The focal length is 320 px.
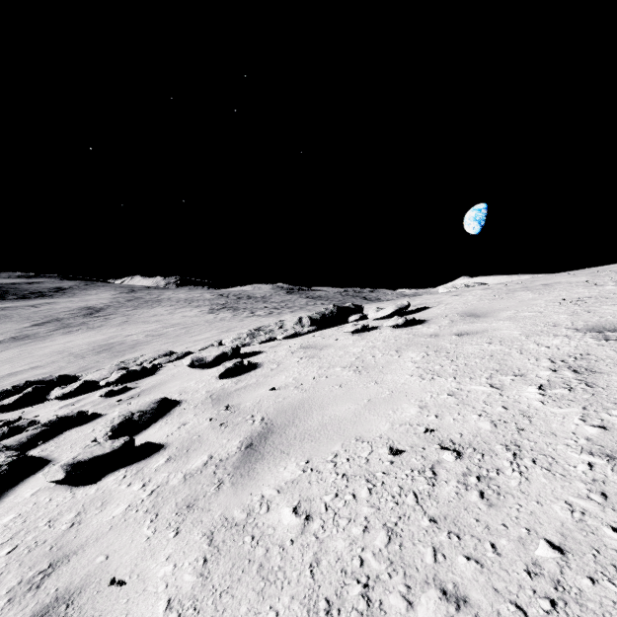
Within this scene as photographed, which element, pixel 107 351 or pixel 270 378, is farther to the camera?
pixel 107 351

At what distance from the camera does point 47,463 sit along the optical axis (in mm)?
3268

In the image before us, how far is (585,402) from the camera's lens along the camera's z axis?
6.07 feet

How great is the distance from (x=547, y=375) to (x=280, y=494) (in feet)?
6.67

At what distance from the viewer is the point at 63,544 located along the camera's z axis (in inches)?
71.8

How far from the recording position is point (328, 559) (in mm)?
1265

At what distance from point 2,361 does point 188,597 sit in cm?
2614

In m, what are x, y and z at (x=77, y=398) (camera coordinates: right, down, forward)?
(-5.05, 1.98, 6.83)

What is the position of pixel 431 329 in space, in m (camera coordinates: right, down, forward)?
(1.87, 0.33, 4.81)

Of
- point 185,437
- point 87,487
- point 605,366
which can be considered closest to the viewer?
point 605,366

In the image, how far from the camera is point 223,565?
4.51 feet

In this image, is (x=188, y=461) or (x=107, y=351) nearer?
(x=188, y=461)

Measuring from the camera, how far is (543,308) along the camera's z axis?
4.41 m

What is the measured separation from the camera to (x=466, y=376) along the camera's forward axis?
8.72 ft

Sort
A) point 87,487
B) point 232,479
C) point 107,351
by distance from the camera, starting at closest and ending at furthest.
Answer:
1. point 232,479
2. point 87,487
3. point 107,351

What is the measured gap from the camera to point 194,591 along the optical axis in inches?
50.3

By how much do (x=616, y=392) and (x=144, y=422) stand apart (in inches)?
166

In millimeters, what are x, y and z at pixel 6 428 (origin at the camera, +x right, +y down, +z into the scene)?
(-4543, 1821, 4687)

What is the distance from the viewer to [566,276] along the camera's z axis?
294 inches

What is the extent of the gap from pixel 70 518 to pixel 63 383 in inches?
308

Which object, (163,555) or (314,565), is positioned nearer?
(314,565)

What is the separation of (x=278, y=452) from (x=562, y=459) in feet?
5.31

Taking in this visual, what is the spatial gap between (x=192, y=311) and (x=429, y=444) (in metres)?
46.5
